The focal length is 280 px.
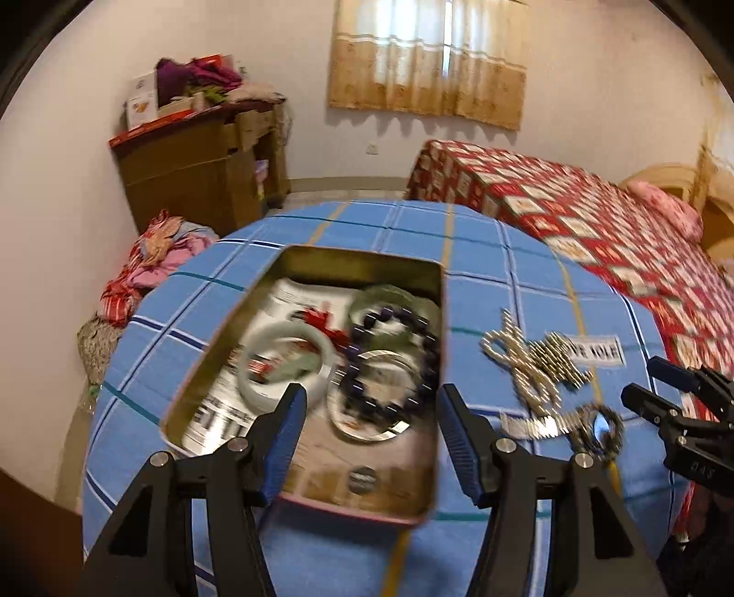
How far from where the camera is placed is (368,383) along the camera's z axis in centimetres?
19.7

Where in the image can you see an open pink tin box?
(415,515)

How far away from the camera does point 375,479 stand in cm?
14.6

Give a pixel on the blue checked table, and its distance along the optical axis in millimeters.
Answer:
(505, 285), 279 millimeters

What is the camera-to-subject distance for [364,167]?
6.584 feet

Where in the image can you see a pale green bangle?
(257,391)

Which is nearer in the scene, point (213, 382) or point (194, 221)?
point (213, 382)

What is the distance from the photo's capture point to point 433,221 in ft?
1.211

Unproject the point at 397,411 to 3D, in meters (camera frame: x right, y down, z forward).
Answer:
(0.016, 0.058, 0.167)

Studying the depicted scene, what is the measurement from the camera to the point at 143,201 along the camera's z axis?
0.874 meters

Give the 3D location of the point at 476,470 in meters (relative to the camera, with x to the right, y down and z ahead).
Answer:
(0.030, 0.044, 0.068)

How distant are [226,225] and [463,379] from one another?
3.852 ft

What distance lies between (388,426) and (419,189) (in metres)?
1.393

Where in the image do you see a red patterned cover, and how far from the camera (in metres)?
(597, 216), 0.540 metres

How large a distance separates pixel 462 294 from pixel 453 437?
19.8 cm

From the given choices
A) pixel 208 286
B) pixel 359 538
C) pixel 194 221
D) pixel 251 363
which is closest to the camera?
pixel 359 538

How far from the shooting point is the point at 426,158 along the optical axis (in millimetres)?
1162

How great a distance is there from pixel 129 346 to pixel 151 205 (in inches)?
45.27

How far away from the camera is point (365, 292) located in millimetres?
243

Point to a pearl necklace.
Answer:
(528, 363)

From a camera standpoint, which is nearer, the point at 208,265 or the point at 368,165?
the point at 208,265

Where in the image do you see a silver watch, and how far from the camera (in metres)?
[597, 427], 0.153 metres

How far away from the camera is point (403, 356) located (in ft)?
0.691
